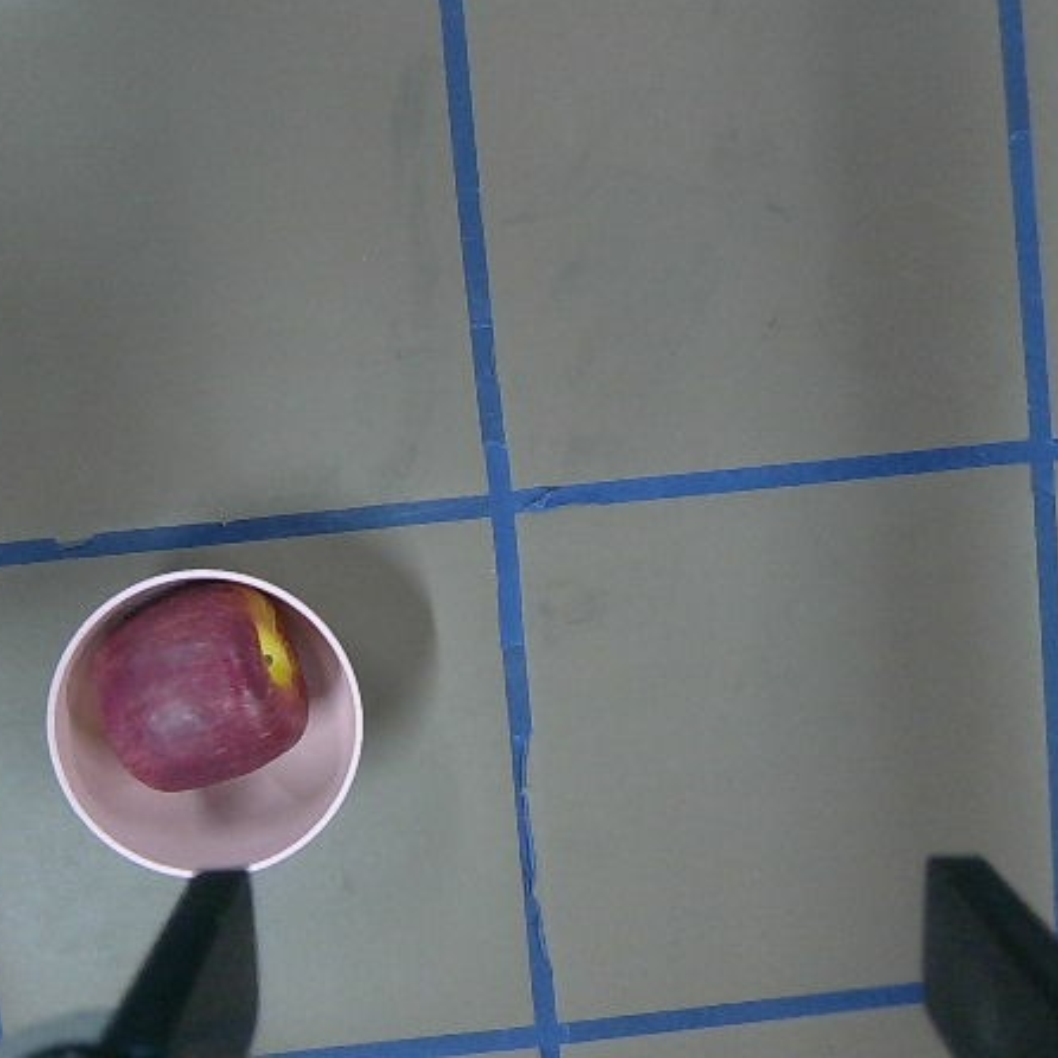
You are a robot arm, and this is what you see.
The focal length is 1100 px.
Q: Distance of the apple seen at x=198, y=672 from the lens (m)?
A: Maybe 0.408 meters.
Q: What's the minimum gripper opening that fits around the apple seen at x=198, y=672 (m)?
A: Something like 0.074 meters.
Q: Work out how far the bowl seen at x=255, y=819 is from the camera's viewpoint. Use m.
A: The depth is 0.452 meters.
